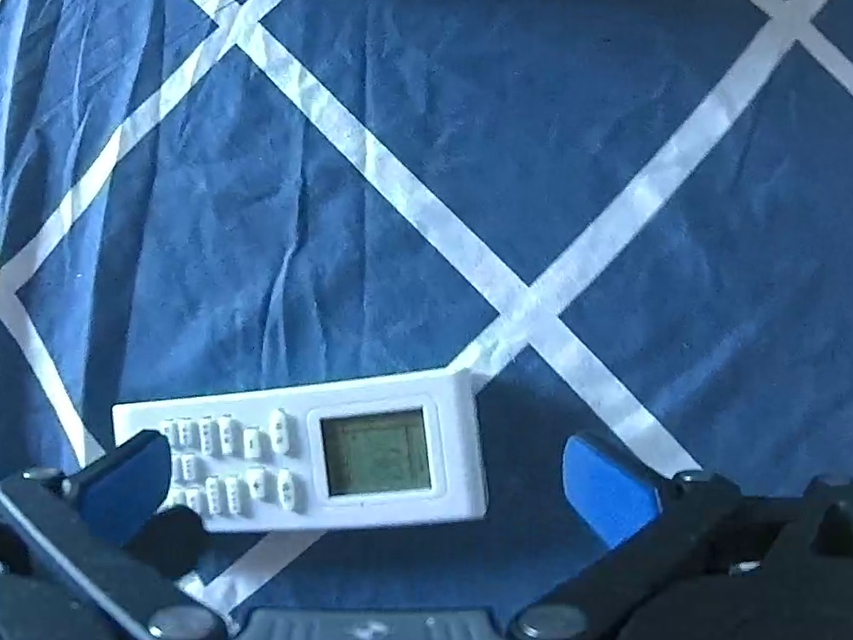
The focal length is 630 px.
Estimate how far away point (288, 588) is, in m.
0.193
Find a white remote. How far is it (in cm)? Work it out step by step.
Pixel: (386, 450)
Edge pixels: (292, 387), (307, 528)
Apparent span = √((307 − 292)² + (528 − 387)²) = 142 px
Physical span ≈ 4.2 cm
Distance from the camera = focal length × physical span ÷ apparent span = 630 × 4.2 ÷ 142 = 18.6 cm
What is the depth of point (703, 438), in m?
0.170
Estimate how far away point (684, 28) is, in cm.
18.6
